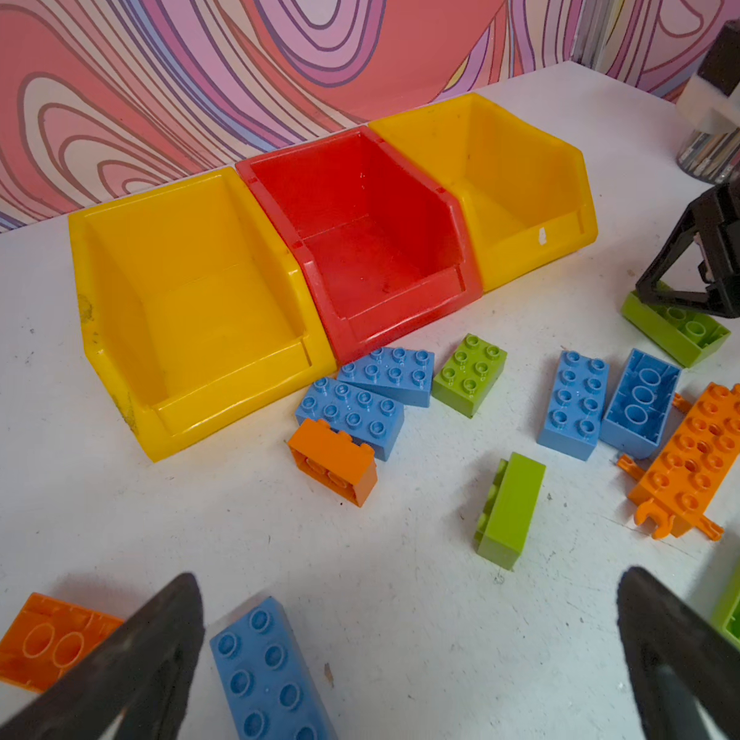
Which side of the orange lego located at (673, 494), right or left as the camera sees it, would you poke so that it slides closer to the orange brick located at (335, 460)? Right
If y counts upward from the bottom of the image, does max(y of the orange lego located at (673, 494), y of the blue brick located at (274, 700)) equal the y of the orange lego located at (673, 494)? Yes
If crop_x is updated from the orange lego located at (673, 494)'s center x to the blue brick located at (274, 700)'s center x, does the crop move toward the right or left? Left
